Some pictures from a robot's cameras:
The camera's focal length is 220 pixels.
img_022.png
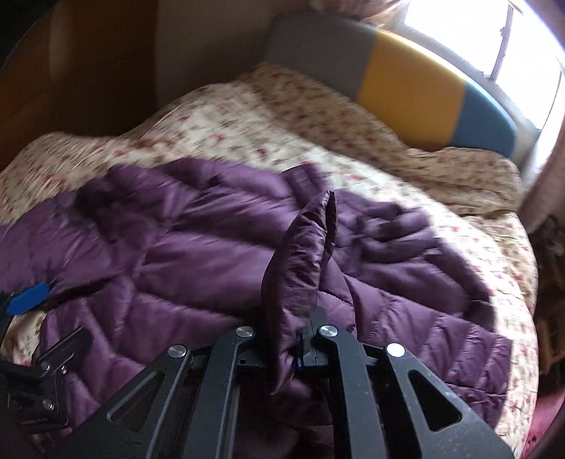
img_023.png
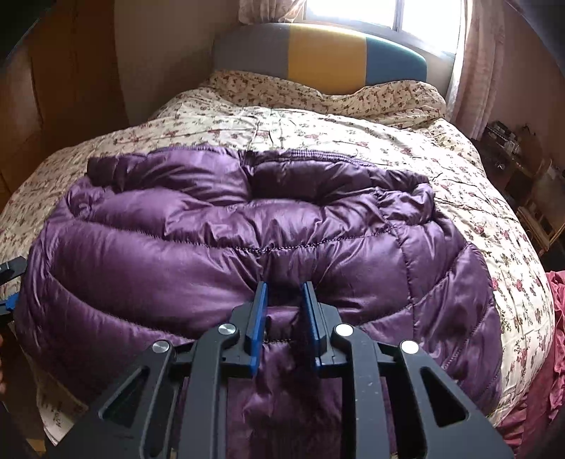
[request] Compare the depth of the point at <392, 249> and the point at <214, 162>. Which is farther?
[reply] the point at <214, 162>
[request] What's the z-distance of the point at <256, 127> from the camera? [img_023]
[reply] 397 mm
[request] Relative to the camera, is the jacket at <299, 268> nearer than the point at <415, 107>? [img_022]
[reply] yes
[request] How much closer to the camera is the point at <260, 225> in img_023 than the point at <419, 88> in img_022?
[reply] 350 mm
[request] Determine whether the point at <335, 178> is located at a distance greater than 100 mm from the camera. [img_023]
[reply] yes
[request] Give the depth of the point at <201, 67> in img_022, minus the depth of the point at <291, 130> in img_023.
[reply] 521 mm
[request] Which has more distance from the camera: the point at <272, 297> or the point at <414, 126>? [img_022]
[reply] the point at <414, 126>
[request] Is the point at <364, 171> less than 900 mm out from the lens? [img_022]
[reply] yes
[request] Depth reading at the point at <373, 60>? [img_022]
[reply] 494 mm
